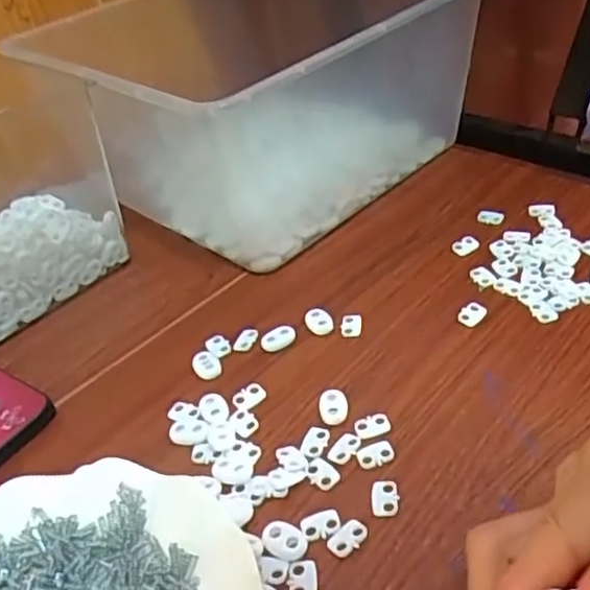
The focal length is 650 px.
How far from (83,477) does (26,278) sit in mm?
185

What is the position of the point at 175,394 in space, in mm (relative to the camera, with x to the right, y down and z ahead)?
(-71, 60, 398)

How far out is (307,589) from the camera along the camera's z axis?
29.1 centimetres

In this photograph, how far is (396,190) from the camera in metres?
0.532

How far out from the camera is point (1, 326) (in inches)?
18.35

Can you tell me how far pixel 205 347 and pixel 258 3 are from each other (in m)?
0.425

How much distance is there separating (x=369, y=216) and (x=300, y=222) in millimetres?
55

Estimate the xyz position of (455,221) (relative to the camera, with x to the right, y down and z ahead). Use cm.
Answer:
(12.2, -5.6, 48.7)

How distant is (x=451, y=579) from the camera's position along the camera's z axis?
0.931 ft

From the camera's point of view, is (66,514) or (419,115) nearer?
(66,514)

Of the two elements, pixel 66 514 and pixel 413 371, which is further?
pixel 413 371

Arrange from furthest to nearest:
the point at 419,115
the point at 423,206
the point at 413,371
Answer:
the point at 419,115, the point at 423,206, the point at 413,371

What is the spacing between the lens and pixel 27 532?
323mm

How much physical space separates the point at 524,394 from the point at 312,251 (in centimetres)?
19.7

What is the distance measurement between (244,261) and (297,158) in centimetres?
11.7

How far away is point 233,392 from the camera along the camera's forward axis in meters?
0.389

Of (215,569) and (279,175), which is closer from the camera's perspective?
(215,569)

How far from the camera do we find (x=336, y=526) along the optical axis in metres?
0.311

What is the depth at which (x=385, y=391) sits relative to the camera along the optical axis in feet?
1.223

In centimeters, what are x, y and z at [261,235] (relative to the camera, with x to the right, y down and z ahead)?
(-2.4, -4.4, 48.3)

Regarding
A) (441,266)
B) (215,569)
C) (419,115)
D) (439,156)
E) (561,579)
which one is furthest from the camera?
(419,115)

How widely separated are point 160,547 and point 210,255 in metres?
0.247

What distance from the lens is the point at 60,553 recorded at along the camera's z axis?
0.313 m
